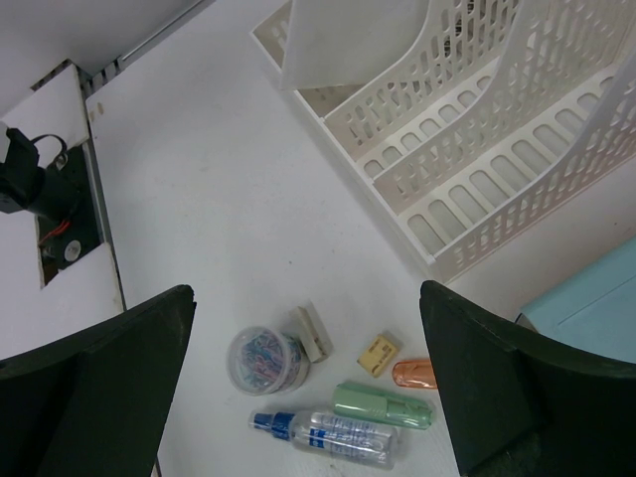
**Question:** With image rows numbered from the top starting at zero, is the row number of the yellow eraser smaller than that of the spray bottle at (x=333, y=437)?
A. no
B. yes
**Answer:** B

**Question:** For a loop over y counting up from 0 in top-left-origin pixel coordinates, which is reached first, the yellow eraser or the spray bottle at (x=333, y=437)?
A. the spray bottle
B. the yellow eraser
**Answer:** B

